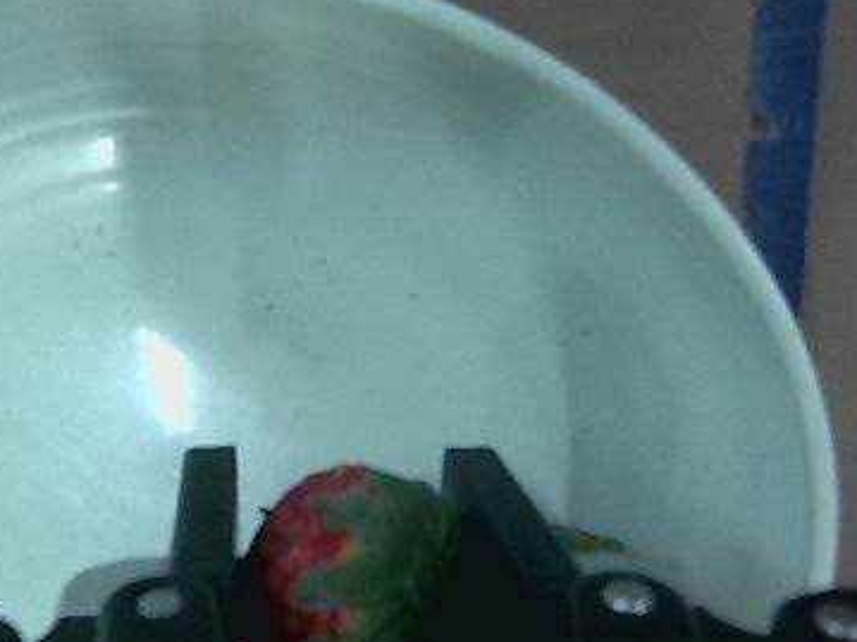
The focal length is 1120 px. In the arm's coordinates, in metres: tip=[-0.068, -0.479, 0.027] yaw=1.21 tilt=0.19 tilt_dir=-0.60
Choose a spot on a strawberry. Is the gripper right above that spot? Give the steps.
Strawberry: at (349, 566)
Going straight down, the gripper lands at: (350, 521)
Offset right in the image: about 0.001 m
Offset up in the image: about 0.015 m, ignoring height (the point only appears below the landing spot because of the viewpoint)
Image right, in the arm's axes = (cos(yaw), sin(yaw)) = (cos(1.21), sin(1.21)) = (0.353, 0.936)
Image up, in the arm's axes = (-sin(yaw), cos(yaw)) = (-0.936, 0.353)
Move = offset right * image right + offset up * image up = 0.001 * (0.353, 0.936) + 0.015 * (-0.936, 0.353) = (-0.014, 0.006) m
Target = tip + move = (-0.068, -0.479) + (-0.014, 0.006) = (-0.082, -0.473) m
Distance to move = sqrt((-0.014)^2 + 0.006^2) = 0.015 m
Lined up (within 0.02 m)? 0.015 < 0.02, so yes
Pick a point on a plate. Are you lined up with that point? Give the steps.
Plate: at (25, 220)
Going straight down, the gripper lands at: (350, 521)
Offset right in the image: about -0.049 m
Offset up in the image: about 0.037 m
Image right, in the arm's axes = (cos(yaw), sin(yaw)) = (cos(1.21), sin(1.21)) = (0.353, 0.936)
Image up, in the arm's axes = (-sin(yaw), cos(yaw)) = (-0.936, 0.353)
Move = offset right * image right + offset up * image up = -0.049 * (0.353, 0.936) + 0.037 * (-0.936, 0.353) = (-0.052, -0.033) m
Target = tip + move = (-0.068, -0.479) + (-0.052, -0.033) = (-0.120, -0.512) m
Distance to move = sqrt((-0.052)^2 + (-0.033)^2) = 0.062 m
Lined up (within 0.02 m)? 0.062 >= 0.02, so no
